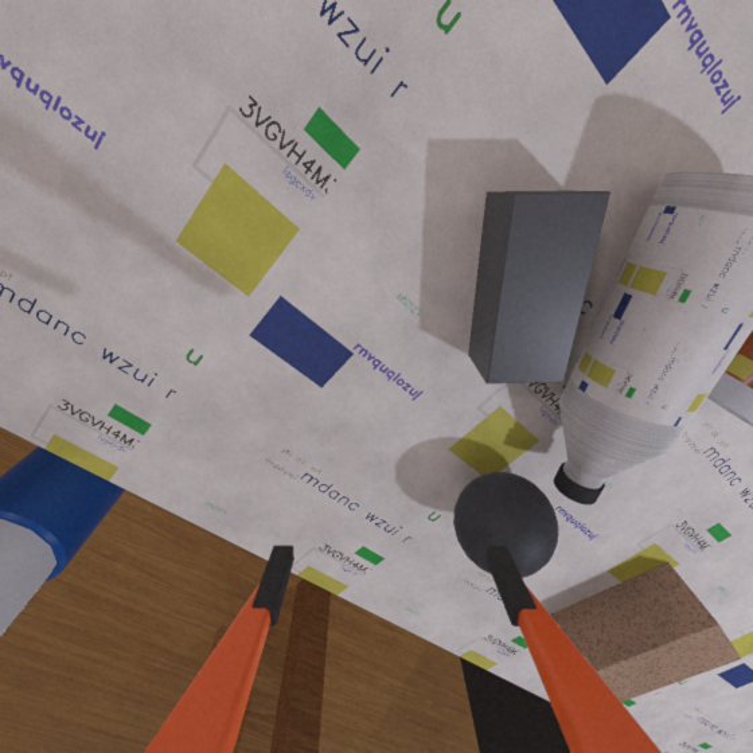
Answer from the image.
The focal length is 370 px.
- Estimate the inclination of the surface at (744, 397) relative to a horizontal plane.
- 42°
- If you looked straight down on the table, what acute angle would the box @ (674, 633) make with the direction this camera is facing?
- 55°
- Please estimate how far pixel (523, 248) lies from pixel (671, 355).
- 9.4 cm
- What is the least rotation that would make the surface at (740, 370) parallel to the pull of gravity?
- 25°
